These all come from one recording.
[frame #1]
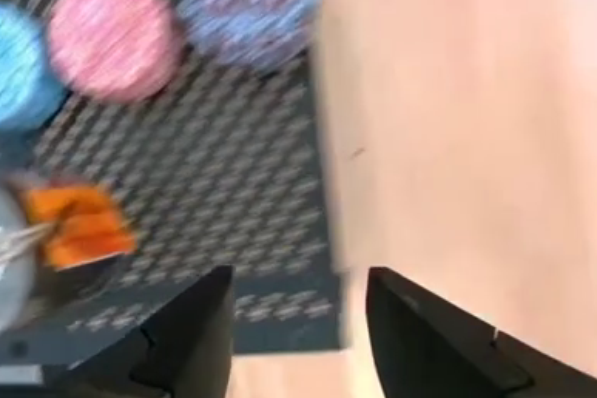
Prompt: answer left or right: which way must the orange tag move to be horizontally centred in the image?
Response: right

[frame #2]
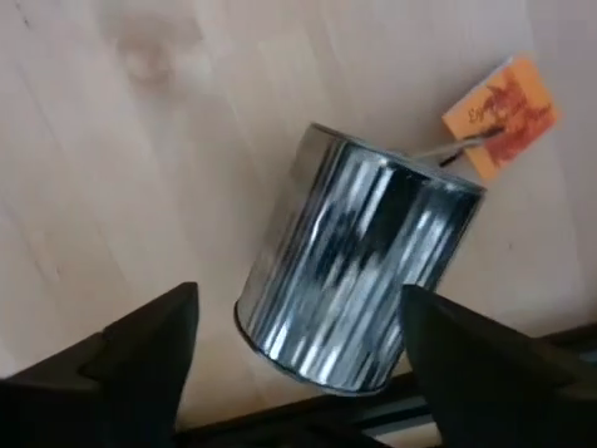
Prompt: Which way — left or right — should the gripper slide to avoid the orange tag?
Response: left

